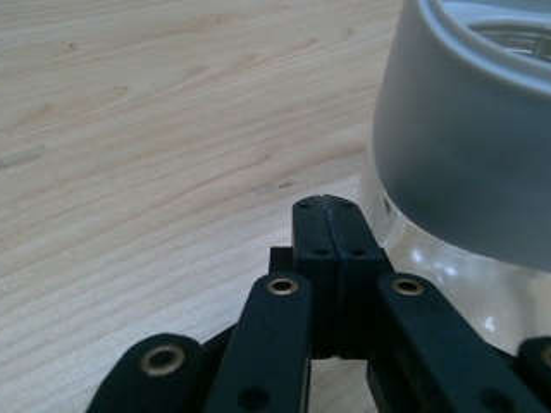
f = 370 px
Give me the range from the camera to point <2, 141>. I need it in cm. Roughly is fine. 19
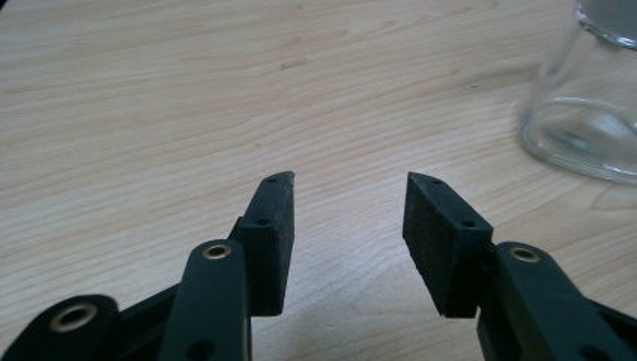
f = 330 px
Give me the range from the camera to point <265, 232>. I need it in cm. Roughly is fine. 7
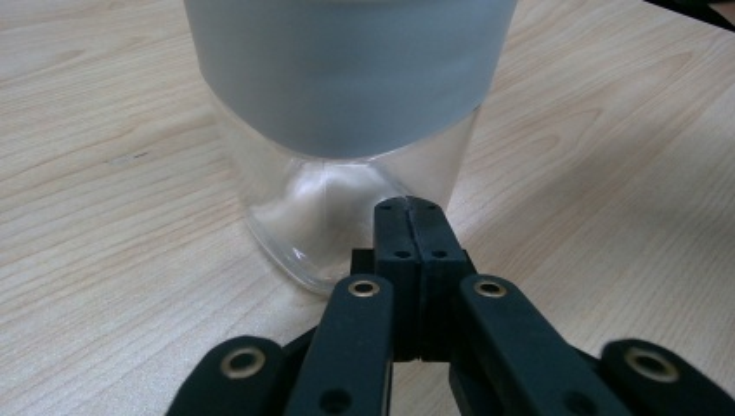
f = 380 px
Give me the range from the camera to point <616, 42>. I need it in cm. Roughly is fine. 30
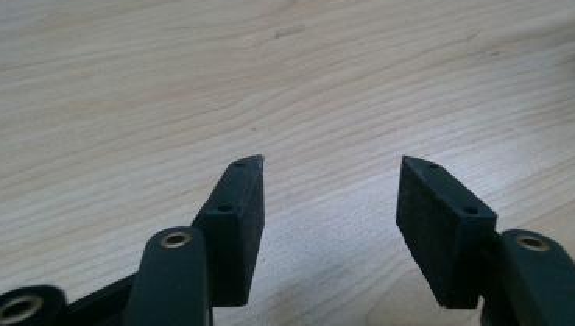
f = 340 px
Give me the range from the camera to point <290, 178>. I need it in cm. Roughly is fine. 16
